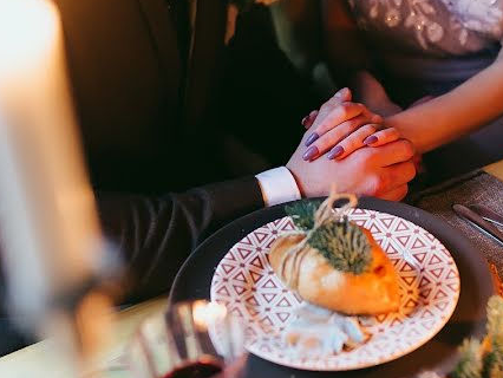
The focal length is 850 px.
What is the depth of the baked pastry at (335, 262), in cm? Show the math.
Edge pixels: (269, 264), (394, 264)
Actual span ≈ 15.3 cm
Span in the image = 394 − 269 = 125 px
Depth = focal length × actual span ÷ span in the image = 850 × 15.3 ÷ 125 = 104.0 cm
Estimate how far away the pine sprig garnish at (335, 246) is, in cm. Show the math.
Edge pixels: (306, 241), (371, 241)
Actual span ≈ 7.9 cm
Span in the image = 371 − 306 = 65 px
Depth = focal length × actual span ÷ span in the image = 850 × 7.9 ÷ 65 = 103.3 cm
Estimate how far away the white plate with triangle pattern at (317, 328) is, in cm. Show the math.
Edge pixels: (209, 299), (457, 266)
Actual span ≈ 32.2 cm
Span in the image = √((457 − 209)² + (299 − 266)²) = 250 px
Depth = focal length × actual span ÷ span in the image = 850 × 32.2 ÷ 250 = 109.5 cm
